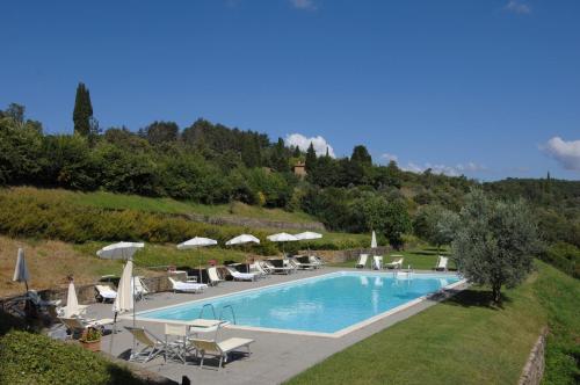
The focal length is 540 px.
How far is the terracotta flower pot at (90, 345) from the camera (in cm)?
922.7
